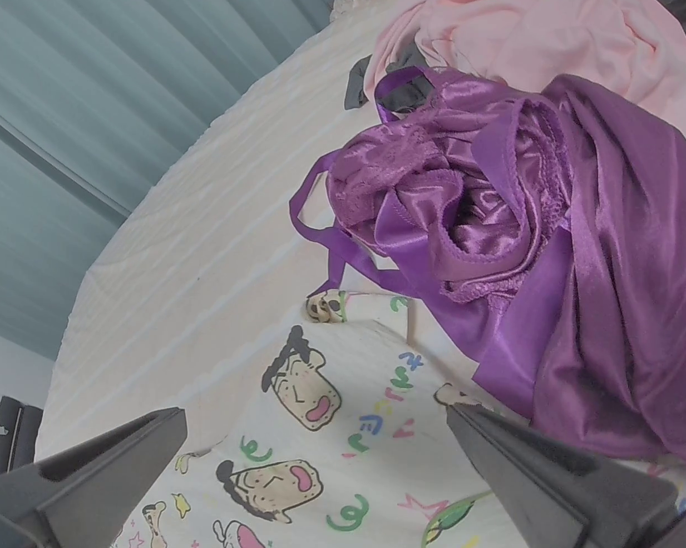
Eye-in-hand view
Judging by depth only, is the surface at 359,240 nearer to the viewer than the surface at 368,36? Reply YES or NO.
YES
The surface at 560,382 — depth, in centimeters?
9.2
Measure how far the surface at 314,57 and the surface at 427,339 are from each other. Measure in centimeters.
69.8
Can you tell if the surface at 396,56 is more than 50 centimetres away from the camera? Reply YES or NO.
NO
